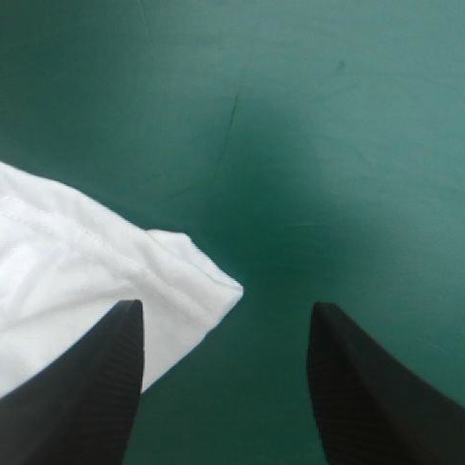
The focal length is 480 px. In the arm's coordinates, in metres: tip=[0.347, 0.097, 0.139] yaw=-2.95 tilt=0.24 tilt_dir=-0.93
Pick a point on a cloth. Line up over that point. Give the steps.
Cloth: at (22, 261)
Where the gripper would land: (239, 277)
Gap right in the picture ≈ -0.077 m
Gap up in the picture ≈ 0.005 m
Picture right, in the arm's axes = (cos(yaw), sin(yaw)) = (cos(-2.95), sin(-2.95)) = (-0.982, -0.190)
Picture up, in the arm's axes = (-sin(yaw), cos(yaw)) = (0.190, -0.982)
Move = gap right × picture right + gap up × picture up = -0.077 × (-0.982, -0.190) + 0.005 × (0.190, -0.982) = (0.077, 0.010) m
Goal = tip + move = (0.347, 0.097) + (0.077, 0.010) = (0.424, 0.107) m
Length of the move = √(0.077² + 0.010²) = 0.078 m
Lined up before the move (within 0.02 m)? 0.078 ≥ 0.02, so no
